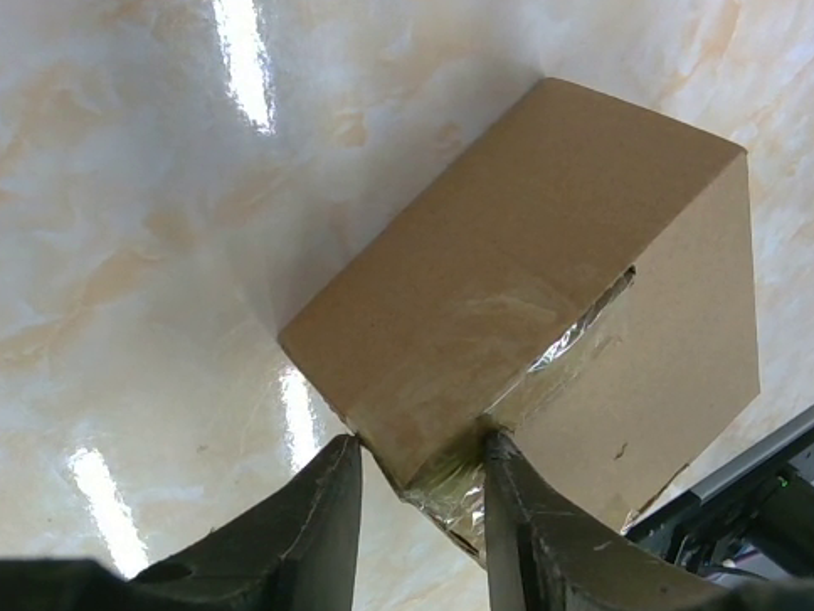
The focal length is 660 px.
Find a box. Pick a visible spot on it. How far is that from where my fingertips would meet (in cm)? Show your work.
Where the fingertips would meet: pixel (418, 451), depth ≈ 14.9 cm
Box: pixel (594, 217), depth ≈ 14.2 cm
Forward = object depth - fingertip depth = 14.2 - 14.9 = -0.7 cm
Right of the fingertips ≈ 3.8 cm
Down from the fingertips ≈ -5.1 cm
Straight-line distance = sqrt(forward^2 + right^2 + down^2) = sqrt((-0.7)^2 + 3.8^2 + (-5.1)^2) = 6.4 cm
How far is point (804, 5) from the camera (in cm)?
22.3
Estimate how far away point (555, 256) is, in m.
0.142
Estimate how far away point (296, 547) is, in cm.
8.4
